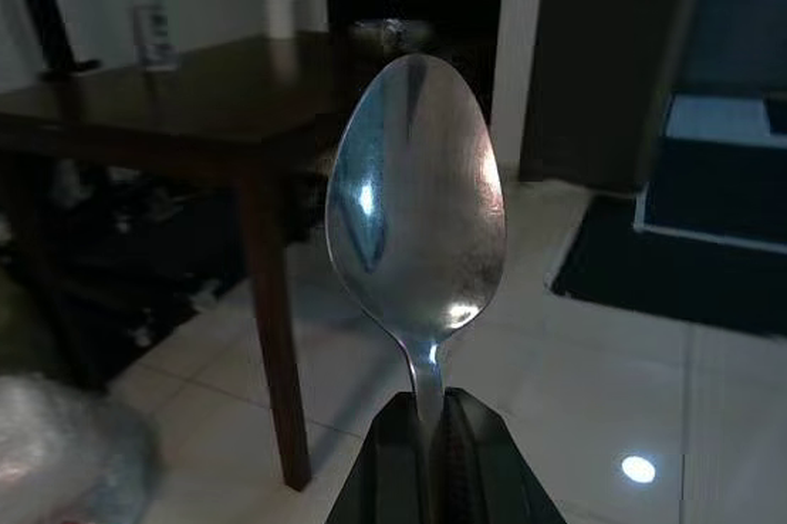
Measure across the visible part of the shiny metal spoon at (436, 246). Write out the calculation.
True size ≈ 3.8 cm
Edges: (333, 264), (505, 235)
Apparent size = √((505 − 333)² + (264 − 235)²) = 174 px
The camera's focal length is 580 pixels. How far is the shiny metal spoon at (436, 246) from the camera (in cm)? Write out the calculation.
Depth = focal length × true size / apparent size = 580 × 3.8 / 174 = 12.7 cm
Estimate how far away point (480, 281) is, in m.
0.122
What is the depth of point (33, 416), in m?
0.937
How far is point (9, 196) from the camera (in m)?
1.117
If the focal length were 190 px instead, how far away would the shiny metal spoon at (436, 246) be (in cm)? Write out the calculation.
Depth = focal length × true size / apparent size = 190 × 3.8 / 174 = 4.1 cm
